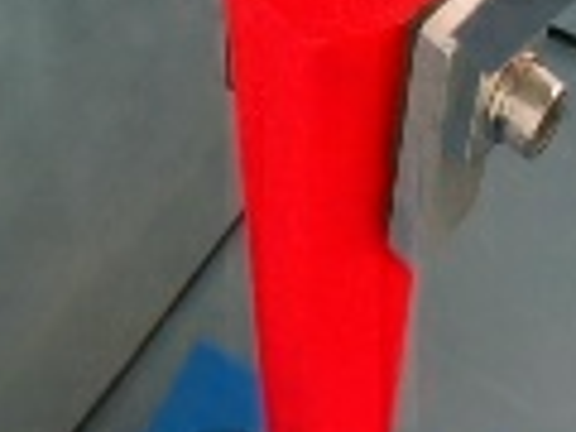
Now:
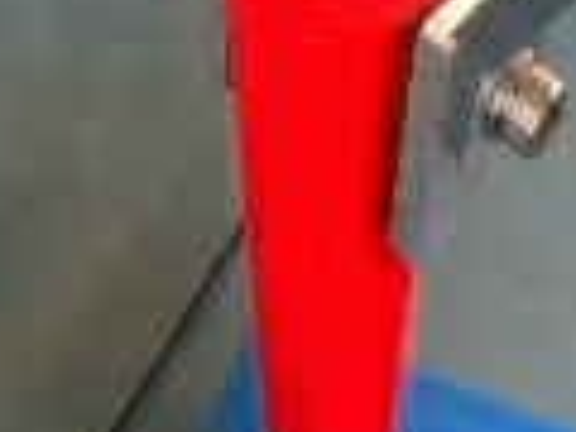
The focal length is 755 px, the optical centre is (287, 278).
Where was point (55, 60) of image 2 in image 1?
[50, 113]
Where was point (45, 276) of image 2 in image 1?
[30, 292]
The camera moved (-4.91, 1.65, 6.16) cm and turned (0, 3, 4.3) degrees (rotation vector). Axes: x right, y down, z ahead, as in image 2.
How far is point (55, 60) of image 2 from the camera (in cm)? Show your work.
Same point in image 1: (50, 113)
Lens distortion: small, but non-square pixels can throw off triangulation
Estimated depth: about 33.0 cm
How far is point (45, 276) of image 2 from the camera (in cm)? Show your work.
Same point in image 1: (30, 292)
Lens distortion: small
Without the rotation = (30, 292) rotated by (0, -3, -4.3) degrees = (-13, 313)
Parallax in x = -13 - 45 = -58 px
Pixels from centre = -13 - 287 = -300 px
Depth = (focal length * move right - pixels from centre * move ahead) / parallax = (755 * (-4.91) - (-300) * 6.16) / (-58) = (-3707.05 - (-1848)) / (-58) = -1859.05 / (-58) = 32.1 cm
